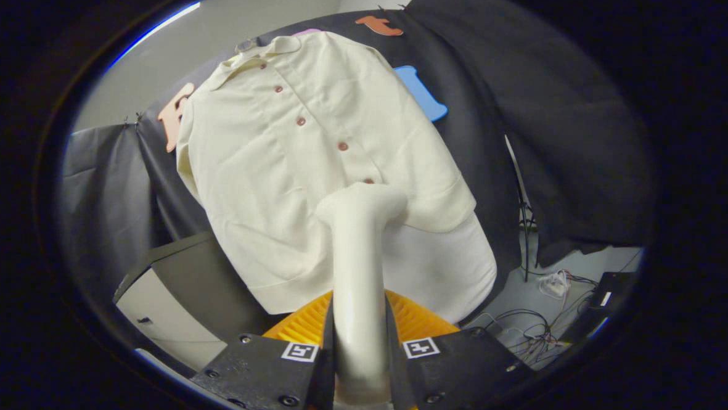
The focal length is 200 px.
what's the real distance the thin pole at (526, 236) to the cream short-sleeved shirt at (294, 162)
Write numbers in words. one hundred twenty-six centimetres
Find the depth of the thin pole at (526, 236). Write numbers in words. ninety centimetres
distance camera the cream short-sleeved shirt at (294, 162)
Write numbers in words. twenty-eight centimetres
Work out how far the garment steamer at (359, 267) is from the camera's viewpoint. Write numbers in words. thirteen centimetres
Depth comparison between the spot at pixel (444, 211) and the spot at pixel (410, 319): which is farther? the spot at pixel (444, 211)
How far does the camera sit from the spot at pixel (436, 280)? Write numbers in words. twenty-eight centimetres
